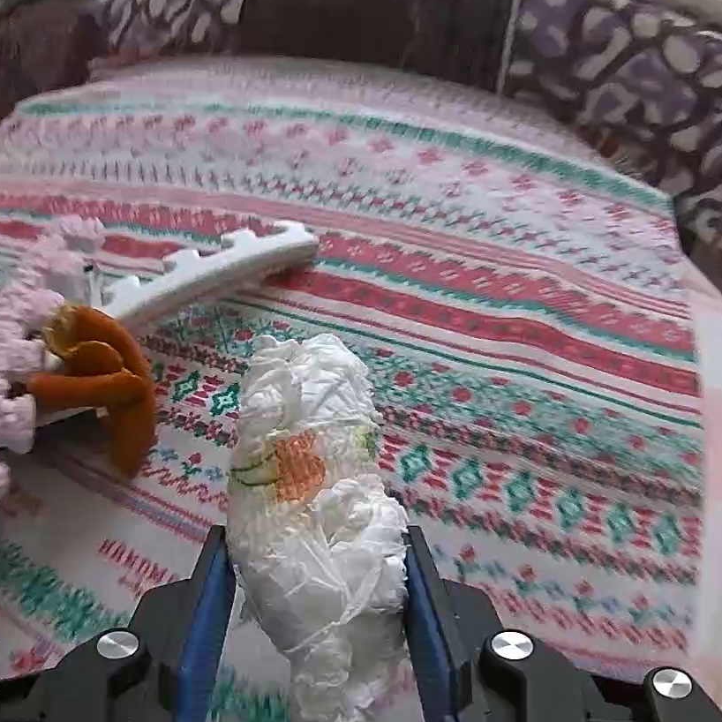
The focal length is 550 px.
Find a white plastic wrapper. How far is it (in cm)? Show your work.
Pixel: (316, 532)
Edges: (228, 533), (404, 533)
Apparent size = 404 − 228 = 176 px
True size ≈ 3.5 cm
Distance = focal length × true size / apparent size = 550 × 3.5 / 176 = 10.9 cm
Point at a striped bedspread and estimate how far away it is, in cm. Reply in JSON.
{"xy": [571, 409], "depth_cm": 18.3}
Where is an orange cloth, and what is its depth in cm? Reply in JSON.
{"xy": [105, 372], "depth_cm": 17.1}
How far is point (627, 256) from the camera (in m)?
0.24
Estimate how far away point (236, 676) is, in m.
0.14
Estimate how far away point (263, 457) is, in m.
0.11
